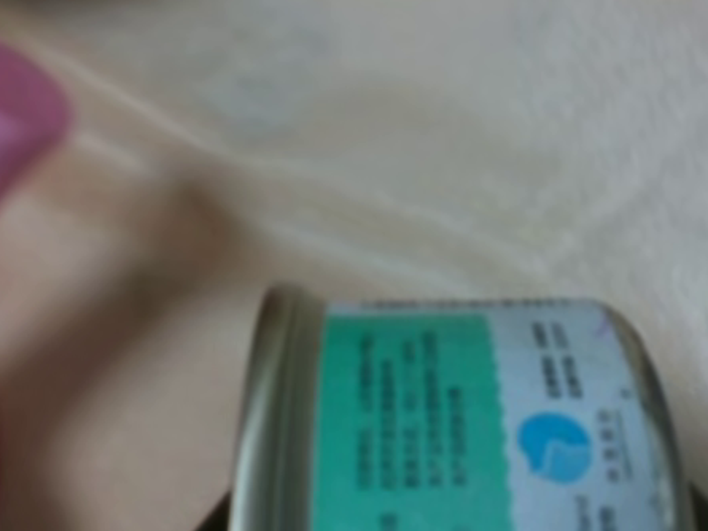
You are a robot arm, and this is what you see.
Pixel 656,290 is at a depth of 19.6 centimeters.
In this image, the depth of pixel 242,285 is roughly 20.5 centimeters.
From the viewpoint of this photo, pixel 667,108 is 18.9 centimeters away.
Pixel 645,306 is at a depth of 19.7 centimeters.
